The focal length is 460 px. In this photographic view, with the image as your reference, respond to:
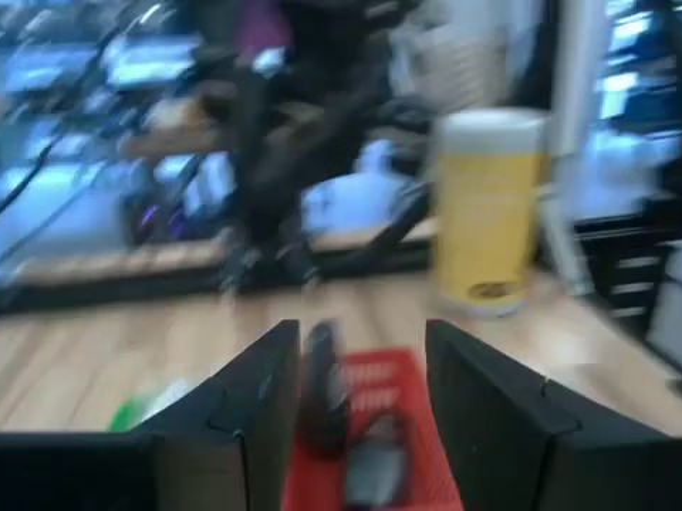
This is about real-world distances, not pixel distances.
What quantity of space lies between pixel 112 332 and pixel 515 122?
0.495m

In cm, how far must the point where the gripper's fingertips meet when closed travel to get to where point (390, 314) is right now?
43.8

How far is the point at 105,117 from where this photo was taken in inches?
132.56

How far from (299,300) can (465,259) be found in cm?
20.9

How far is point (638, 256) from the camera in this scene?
67.6 cm

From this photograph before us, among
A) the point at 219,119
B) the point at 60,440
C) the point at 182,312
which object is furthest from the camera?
the point at 182,312

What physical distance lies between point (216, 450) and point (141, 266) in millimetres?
682

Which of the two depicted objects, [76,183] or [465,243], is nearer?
[465,243]

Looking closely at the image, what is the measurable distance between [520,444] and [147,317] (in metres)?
0.563

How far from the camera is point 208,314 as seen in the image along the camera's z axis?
55.7cm

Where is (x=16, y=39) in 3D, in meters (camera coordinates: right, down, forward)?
(-2.513, -1.677, 3.462)

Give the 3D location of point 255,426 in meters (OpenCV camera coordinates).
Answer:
(-0.012, 0.023, 0.061)

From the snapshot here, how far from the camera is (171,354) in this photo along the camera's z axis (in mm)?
486

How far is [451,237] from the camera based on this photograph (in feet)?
1.653

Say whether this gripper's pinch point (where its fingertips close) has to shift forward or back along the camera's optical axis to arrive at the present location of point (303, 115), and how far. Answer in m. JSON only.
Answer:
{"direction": "forward", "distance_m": 0.197}

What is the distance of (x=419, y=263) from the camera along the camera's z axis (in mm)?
634

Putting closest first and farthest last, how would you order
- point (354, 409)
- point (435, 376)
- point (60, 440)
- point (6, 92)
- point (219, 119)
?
point (60, 440)
point (435, 376)
point (219, 119)
point (354, 409)
point (6, 92)

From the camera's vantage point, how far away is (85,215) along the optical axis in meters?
3.444

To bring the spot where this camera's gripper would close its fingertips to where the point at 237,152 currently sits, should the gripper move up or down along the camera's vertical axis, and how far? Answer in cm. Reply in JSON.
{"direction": "up", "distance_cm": 8.5}

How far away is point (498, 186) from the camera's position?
458 mm

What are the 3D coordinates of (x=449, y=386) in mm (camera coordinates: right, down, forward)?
(21, 25, 89)

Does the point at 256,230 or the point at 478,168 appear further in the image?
the point at 256,230

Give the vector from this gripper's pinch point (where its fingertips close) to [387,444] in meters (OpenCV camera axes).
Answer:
(0.024, 0.108, 0.200)

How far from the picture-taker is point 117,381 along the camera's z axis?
449 millimetres

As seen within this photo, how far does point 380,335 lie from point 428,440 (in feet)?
0.611

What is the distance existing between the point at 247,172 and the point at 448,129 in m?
0.252

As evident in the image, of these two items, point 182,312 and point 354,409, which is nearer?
point 354,409
